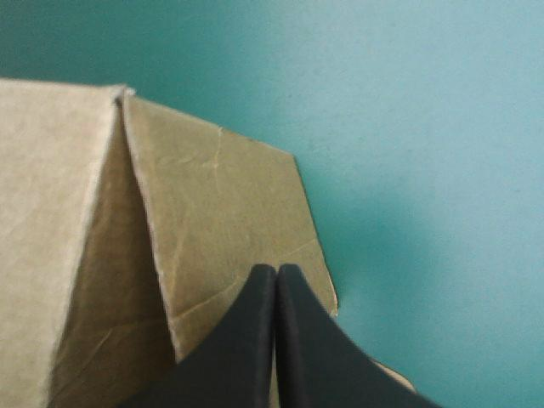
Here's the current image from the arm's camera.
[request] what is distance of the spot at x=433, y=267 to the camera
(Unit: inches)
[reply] Roughly 10.2 inches.
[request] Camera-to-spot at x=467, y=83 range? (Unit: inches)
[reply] About 10.2 inches.
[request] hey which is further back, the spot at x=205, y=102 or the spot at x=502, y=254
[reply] I think the spot at x=205, y=102.
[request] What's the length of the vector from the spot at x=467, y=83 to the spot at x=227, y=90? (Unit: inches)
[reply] roughly 6.1 inches
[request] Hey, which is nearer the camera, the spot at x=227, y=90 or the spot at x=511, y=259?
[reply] Looks like the spot at x=511, y=259.
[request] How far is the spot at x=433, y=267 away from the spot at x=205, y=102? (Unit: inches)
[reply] It comes to 7.4 inches.
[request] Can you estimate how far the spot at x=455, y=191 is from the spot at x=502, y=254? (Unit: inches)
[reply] Straight line: 1.8 inches.
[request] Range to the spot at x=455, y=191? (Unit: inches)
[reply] Maybe 10.2 inches.
